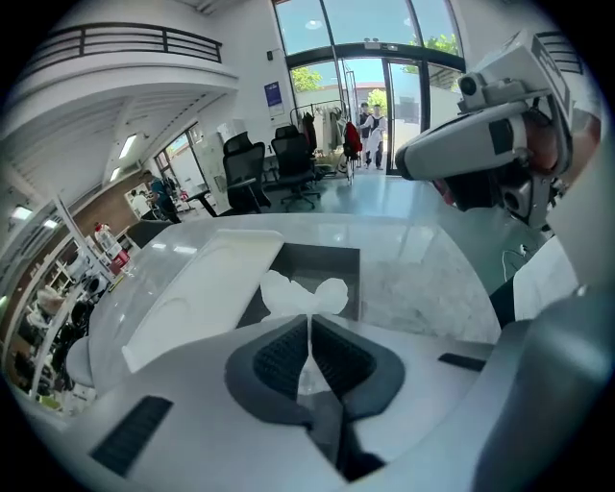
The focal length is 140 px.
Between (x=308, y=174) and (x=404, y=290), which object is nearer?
(x=404, y=290)

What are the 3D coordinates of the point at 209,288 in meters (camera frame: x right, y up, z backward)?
(-0.119, -0.053, -0.153)

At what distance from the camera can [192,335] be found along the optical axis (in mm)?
108

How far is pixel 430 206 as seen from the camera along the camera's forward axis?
5.576ft

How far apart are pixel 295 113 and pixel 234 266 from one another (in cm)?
319.8

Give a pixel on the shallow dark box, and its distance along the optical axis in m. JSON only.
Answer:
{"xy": [332, 265], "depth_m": 0.222}

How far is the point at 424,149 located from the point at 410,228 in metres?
0.29

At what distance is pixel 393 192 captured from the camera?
2.13 metres

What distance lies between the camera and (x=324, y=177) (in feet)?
9.96

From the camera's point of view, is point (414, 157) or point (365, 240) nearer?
point (414, 157)

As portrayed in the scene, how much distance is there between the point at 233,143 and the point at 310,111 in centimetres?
209.1

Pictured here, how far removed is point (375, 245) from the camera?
0.27m

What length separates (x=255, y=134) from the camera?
8.266 ft

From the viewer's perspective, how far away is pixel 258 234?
0.21 metres

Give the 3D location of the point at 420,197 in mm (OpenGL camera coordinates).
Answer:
(1805, 767, -1915)

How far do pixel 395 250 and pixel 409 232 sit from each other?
7.9cm

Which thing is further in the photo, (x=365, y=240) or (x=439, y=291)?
(x=365, y=240)

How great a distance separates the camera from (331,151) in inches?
102.87
